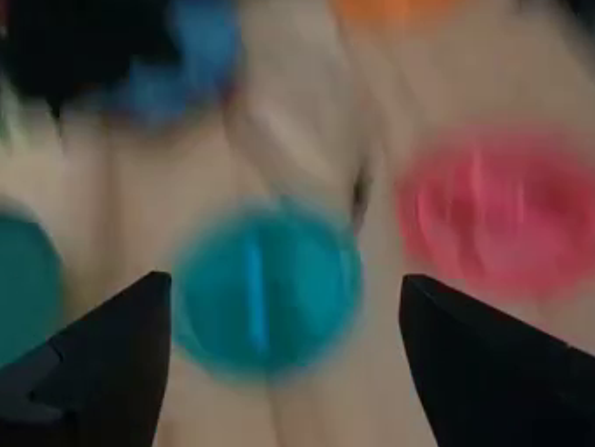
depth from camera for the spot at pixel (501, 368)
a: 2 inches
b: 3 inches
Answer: b
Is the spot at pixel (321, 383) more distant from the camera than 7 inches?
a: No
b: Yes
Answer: b
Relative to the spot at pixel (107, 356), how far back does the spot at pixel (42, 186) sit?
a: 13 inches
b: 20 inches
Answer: b
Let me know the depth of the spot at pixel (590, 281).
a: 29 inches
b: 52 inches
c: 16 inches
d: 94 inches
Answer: c
